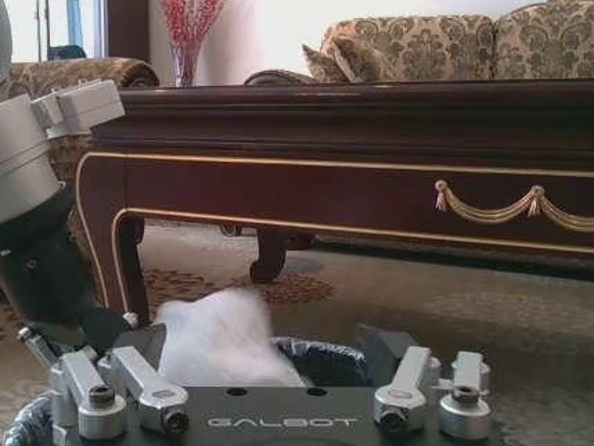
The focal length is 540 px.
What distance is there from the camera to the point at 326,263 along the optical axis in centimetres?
185.9

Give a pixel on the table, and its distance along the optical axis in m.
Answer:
[424, 144], 0.715 m

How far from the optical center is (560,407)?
93.9cm

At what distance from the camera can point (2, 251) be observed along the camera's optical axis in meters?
0.282

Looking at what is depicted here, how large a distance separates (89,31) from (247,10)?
2.891 ft

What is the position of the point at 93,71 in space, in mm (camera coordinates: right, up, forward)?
(-624, 466, 1598)

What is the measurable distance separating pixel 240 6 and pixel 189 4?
0.280 meters

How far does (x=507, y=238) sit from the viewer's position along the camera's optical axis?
0.710m

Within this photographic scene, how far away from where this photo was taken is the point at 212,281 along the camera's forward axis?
62.47 inches

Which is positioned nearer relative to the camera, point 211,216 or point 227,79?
point 211,216

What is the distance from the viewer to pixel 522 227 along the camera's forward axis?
0.701m

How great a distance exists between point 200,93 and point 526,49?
189.0cm

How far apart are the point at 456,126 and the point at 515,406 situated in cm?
51.2

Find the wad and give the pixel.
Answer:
(222, 341)

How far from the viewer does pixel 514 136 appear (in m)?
0.678

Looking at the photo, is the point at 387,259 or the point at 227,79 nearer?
the point at 387,259

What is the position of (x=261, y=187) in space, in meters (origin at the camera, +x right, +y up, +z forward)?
(-0.055, 0.052, 0.802)

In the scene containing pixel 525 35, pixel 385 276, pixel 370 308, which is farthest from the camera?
pixel 525 35

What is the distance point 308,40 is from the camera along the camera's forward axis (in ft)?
9.279
